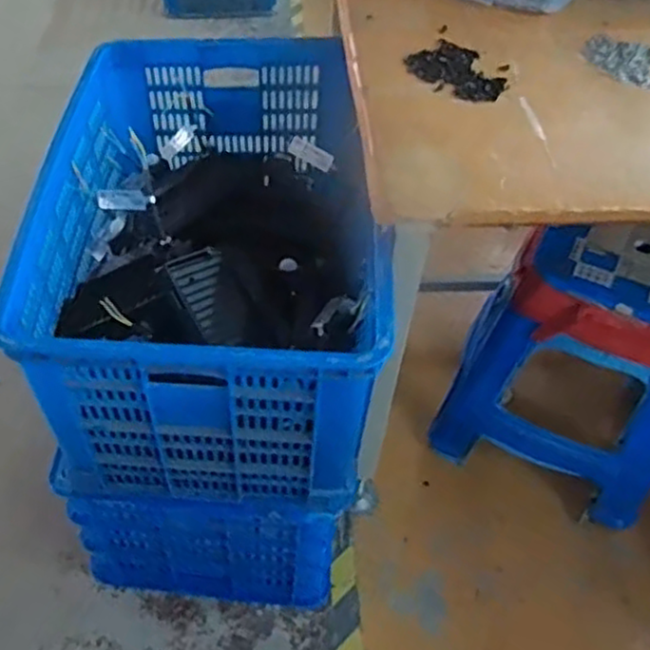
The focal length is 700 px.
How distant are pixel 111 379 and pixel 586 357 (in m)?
0.721

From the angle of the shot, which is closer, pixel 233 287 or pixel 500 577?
pixel 233 287

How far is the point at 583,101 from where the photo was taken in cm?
88.3

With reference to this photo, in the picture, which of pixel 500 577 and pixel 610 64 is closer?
pixel 610 64

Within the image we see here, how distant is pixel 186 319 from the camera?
0.799 m

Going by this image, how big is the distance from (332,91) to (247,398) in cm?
57.6

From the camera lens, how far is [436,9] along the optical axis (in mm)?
1005

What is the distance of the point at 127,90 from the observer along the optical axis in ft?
3.504

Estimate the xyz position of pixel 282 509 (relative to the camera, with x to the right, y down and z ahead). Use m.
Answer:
(-0.066, 0.252, 0.989)

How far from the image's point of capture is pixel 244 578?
119.3 cm

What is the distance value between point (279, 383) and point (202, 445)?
177 millimetres

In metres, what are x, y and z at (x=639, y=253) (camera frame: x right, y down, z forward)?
(0.451, -0.111, 1.126)

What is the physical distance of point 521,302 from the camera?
112.7cm

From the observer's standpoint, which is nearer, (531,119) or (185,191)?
(531,119)

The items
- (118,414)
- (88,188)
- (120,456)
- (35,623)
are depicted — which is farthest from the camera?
(35,623)

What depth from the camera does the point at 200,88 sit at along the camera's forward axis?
1105 mm

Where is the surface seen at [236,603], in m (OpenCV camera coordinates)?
(-0.164, 0.483, 1.248)

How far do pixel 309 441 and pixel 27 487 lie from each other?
2.563ft

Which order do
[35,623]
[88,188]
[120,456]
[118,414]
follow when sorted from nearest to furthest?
[118,414], [120,456], [88,188], [35,623]

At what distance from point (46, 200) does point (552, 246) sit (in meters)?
0.737

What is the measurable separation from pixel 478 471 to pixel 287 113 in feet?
2.416

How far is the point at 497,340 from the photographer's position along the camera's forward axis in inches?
47.24

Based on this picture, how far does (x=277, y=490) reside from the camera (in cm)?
95.2
